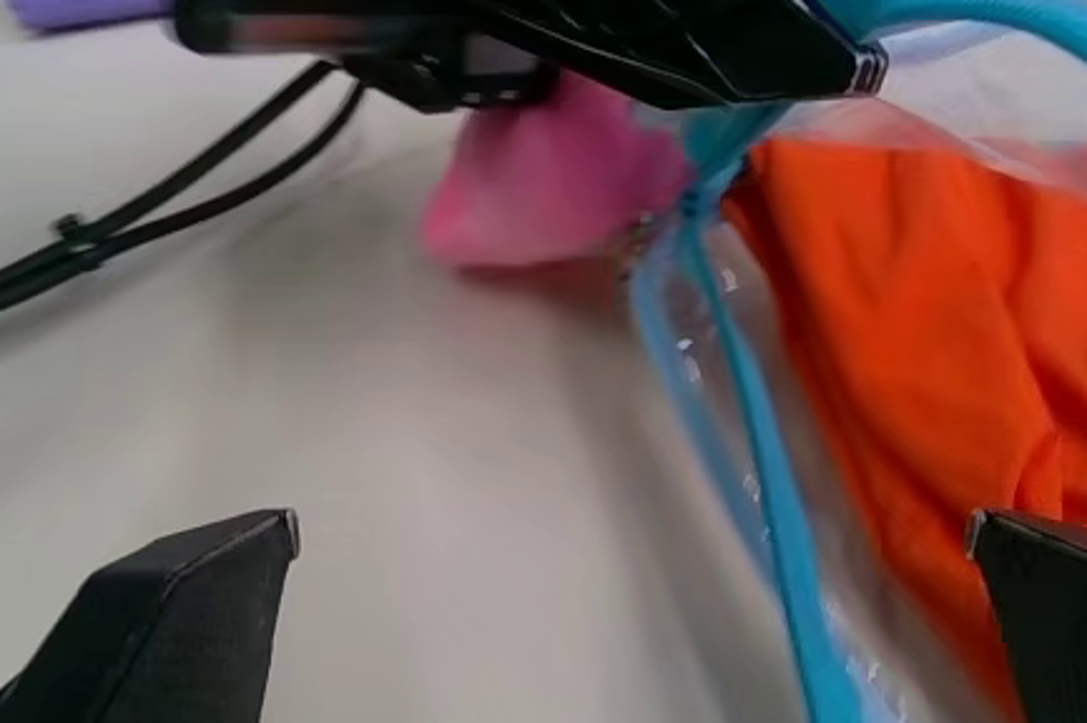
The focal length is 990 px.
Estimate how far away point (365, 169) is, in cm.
31.4
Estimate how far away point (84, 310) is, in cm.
28.0
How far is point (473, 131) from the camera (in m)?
0.23
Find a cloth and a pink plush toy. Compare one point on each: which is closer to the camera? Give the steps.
Cloth: at (1063, 362), depth ≈ 19.5 cm
Pink plush toy: at (548, 171), depth ≈ 21.8 cm
Depths: 19.5 < 21.8
Closer to the camera: cloth
